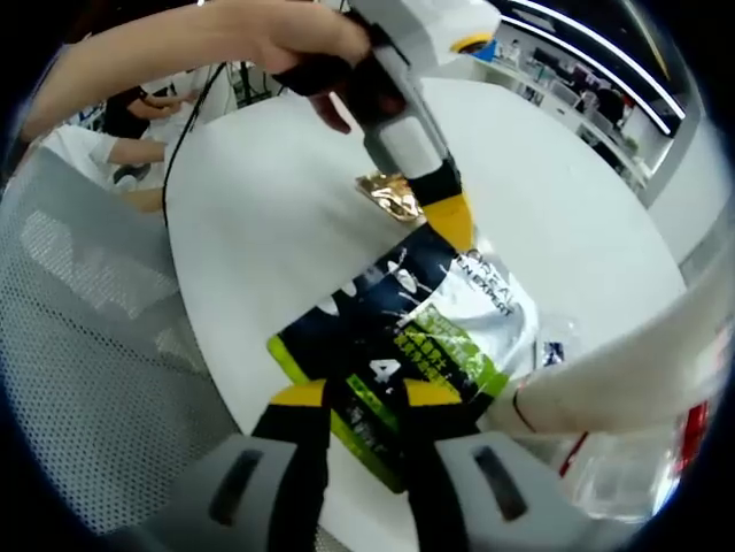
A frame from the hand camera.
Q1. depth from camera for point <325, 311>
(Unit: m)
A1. 0.141 m

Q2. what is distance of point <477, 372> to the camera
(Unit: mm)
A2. 124 mm

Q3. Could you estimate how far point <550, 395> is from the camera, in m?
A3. 0.069 m

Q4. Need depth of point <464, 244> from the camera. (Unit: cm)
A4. 13.4 cm

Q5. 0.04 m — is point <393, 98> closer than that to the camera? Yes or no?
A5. No

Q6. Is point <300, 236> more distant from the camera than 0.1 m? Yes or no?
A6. Yes

